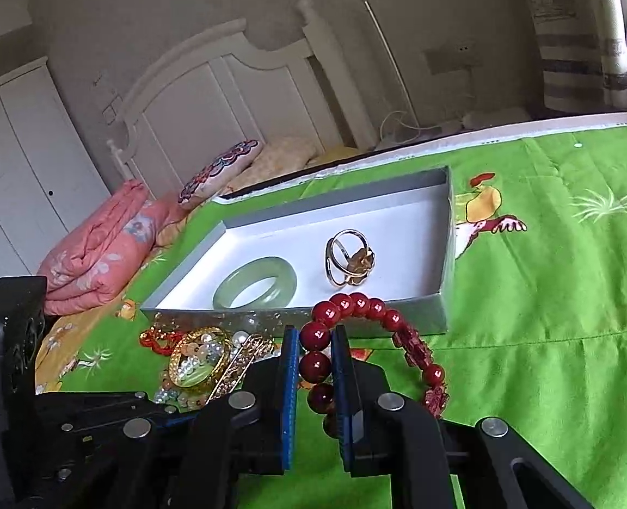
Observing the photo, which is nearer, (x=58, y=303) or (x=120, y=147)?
(x=58, y=303)

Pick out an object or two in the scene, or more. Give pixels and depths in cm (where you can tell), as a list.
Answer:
- dark red bead bracelet (375, 347)
- folded pink quilt (103, 249): 103.9 cm
- shallow grey box (443, 243)
- pale jade bangle (255, 284)

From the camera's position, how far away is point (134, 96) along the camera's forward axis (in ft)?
4.630

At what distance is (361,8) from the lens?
0.868 m

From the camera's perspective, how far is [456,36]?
811 mm

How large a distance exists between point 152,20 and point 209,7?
1.206 feet

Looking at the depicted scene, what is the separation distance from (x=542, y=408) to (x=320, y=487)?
0.361 feet

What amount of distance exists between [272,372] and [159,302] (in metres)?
0.287

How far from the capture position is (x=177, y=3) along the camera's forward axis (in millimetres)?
1063

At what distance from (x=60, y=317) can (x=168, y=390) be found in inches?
53.48

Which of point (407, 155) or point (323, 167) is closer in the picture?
point (407, 155)

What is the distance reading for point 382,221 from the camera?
31.1 centimetres

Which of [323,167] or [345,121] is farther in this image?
[345,121]

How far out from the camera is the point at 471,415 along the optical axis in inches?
5.19

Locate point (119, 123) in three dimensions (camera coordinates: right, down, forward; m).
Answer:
(-1.133, -0.769, 1.619)

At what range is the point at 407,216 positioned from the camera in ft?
0.984

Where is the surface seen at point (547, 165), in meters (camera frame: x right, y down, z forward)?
(0.235, -0.090, 0.269)

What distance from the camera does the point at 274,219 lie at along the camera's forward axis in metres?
0.396
